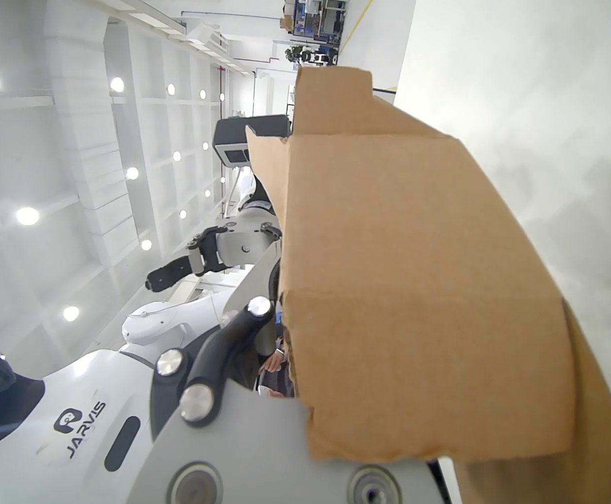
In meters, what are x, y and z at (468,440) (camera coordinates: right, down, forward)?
(0.038, 0.044, 0.053)

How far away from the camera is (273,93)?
584.2 cm

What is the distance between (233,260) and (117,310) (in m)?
5.427

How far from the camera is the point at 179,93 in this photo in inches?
197.02

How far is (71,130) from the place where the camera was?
10.256 ft

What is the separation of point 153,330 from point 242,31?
6.695 meters

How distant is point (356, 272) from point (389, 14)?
10.589 feet

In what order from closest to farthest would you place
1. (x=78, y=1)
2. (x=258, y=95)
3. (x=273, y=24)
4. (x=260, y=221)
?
(x=260, y=221) → (x=78, y=1) → (x=273, y=24) → (x=258, y=95)

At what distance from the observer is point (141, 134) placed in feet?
13.645

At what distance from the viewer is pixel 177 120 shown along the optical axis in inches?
200.80

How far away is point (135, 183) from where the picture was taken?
448.2 centimetres

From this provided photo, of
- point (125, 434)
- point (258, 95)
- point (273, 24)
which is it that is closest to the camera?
point (125, 434)

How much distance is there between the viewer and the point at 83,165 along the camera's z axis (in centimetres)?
340.8

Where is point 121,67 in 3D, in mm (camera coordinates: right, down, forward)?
(-3266, -3263, 3585)

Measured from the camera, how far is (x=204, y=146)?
20.385 ft

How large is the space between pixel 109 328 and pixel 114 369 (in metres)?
4.905

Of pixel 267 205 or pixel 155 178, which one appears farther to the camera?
pixel 155 178

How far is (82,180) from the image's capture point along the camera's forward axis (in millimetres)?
3483

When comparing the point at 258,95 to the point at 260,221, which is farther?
the point at 258,95

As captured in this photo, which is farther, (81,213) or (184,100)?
(184,100)

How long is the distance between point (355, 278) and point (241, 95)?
7.681 meters

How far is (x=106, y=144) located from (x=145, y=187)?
0.990 m

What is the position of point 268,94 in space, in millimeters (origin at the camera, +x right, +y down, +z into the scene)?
(-1002, -4189, 5853)
